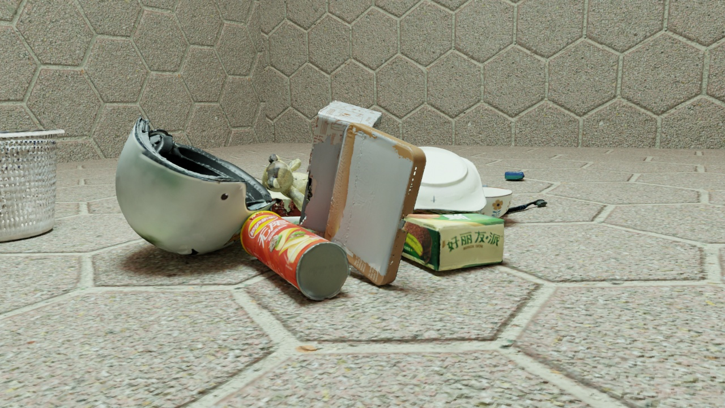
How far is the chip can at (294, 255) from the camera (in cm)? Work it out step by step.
Edges: (241, 230), (344, 282)
Physical size across the line of sight: about 15.1 cm
Apparent size = sqrt((344 - 241)^2 + (282 - 230)^2) = 115 px
Focal length: about 520 px
Depth = focal length * physical size / apparent size = 520 * 15.1 / 115 = 68.3 cm
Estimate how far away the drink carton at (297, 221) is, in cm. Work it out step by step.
Edges: (283, 216), (323, 235)
Physical size across the line of sight: about 7.3 cm
Apparent size = sqrt((323 - 283)^2 + (235 - 216)^2) = 44 px
Depth = focal length * physical size / apparent size = 520 * 7.3 / 44 = 86.3 cm
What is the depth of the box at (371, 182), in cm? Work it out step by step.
Edges: (333, 101), (387, 284)
Physical size across the line of sight: about 26.0 cm
Apparent size = sqrt((387 - 333)^2 + (284 - 101)^2) = 191 px
Depth = focal length * physical size / apparent size = 520 * 26.0 / 191 = 70.8 cm
